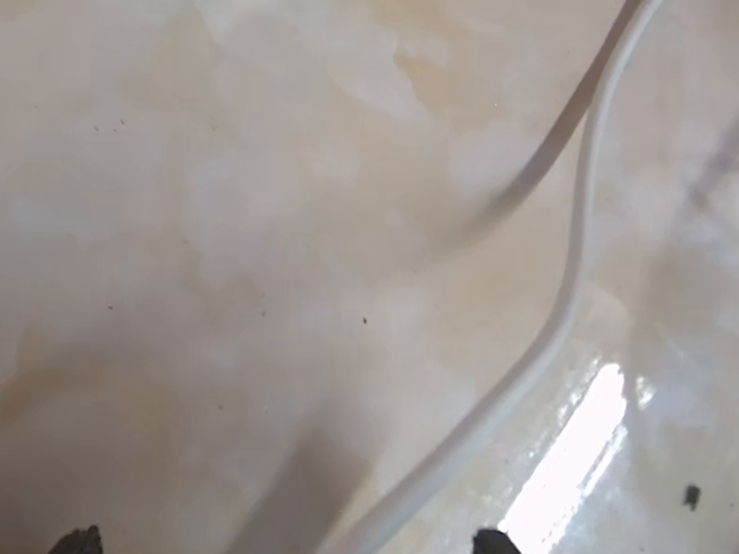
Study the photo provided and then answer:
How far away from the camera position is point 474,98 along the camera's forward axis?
131mm

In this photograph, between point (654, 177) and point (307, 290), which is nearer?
point (307, 290)

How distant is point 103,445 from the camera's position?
109mm

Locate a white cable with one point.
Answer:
(573, 264)

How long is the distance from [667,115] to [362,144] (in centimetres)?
7.0

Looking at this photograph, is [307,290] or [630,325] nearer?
[307,290]

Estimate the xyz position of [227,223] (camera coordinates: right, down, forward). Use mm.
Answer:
(-28, -10, 115)

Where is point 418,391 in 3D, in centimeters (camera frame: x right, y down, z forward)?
(0.9, 2.1, 12.8)

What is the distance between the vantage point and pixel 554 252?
0.450ft

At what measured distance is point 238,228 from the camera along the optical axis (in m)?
0.116

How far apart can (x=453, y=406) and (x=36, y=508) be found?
0.263 ft

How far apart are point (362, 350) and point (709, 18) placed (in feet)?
0.347

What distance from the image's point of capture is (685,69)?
14.7 cm

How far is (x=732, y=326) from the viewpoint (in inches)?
5.92

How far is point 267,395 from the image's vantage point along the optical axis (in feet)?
0.388

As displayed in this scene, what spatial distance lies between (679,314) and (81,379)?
0.406 feet

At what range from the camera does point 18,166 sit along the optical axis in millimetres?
103
